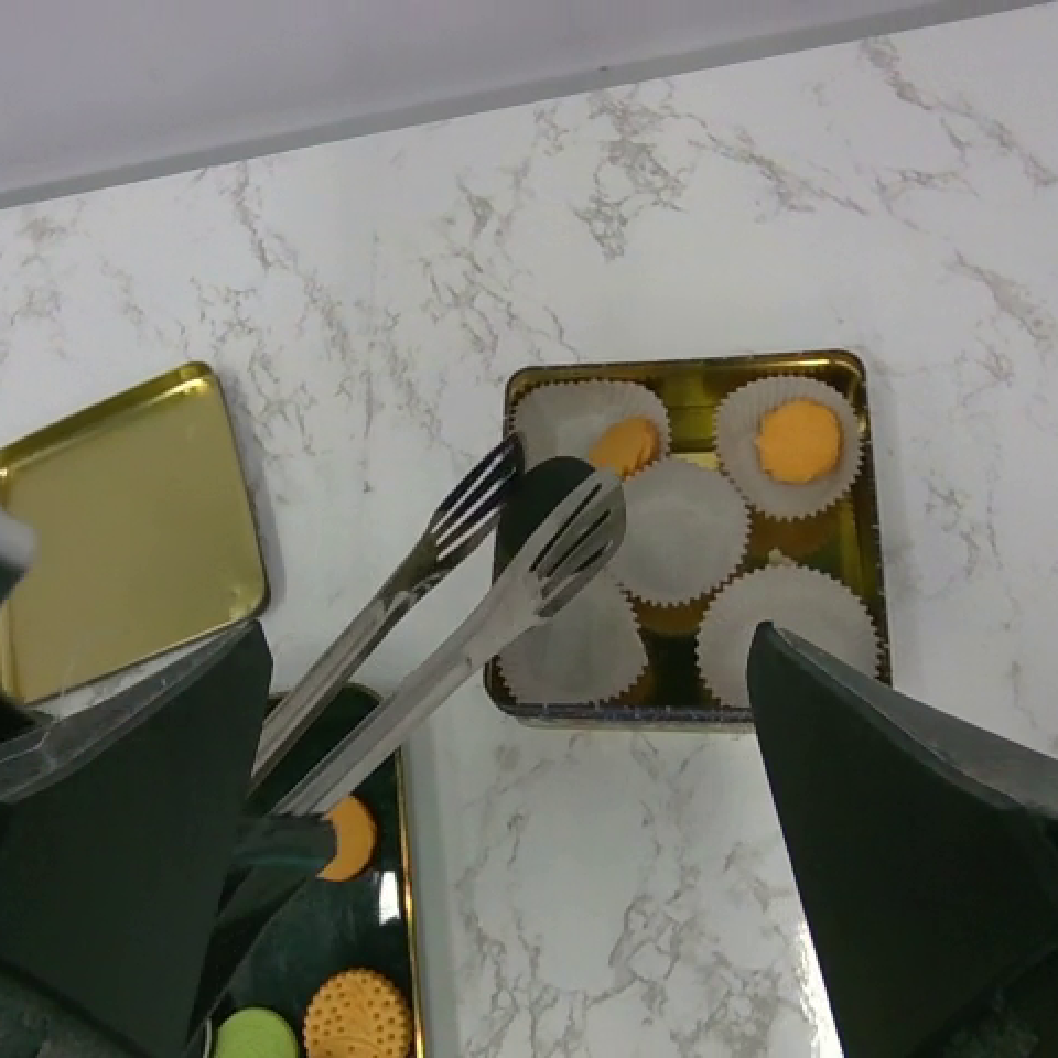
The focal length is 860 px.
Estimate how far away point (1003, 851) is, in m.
0.072
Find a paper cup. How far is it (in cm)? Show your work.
Location: (750, 402)
Edge pixels: (717, 447), (860, 447)
Size in pixels = 860 − 717 = 143 px
Actual size ≈ 6.5 cm
Distance = focal length × actual size / size in pixels = 860 × 6.5 / 143 = 39.1 cm
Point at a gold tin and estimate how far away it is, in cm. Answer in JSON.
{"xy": [128, 490], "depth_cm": 52.4}
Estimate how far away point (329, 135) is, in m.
0.606
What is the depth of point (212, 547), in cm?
49.6
